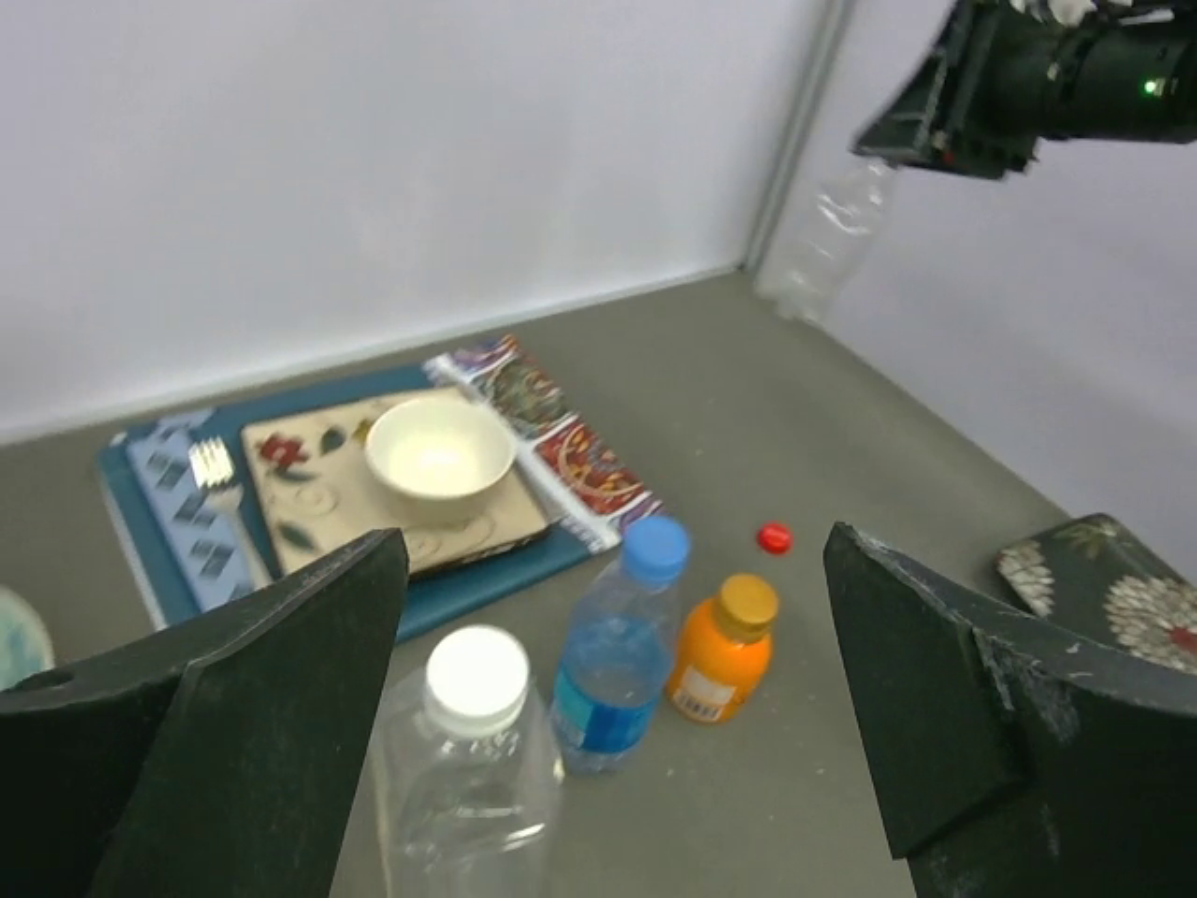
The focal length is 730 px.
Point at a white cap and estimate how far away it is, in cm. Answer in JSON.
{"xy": [475, 674], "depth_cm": 28.2}
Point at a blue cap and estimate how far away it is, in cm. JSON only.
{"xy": [655, 541], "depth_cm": 35.9}
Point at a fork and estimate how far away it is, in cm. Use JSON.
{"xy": [210, 457], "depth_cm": 61.8}
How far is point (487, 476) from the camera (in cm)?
60.5
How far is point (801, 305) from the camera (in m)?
0.61
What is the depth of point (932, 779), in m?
0.10
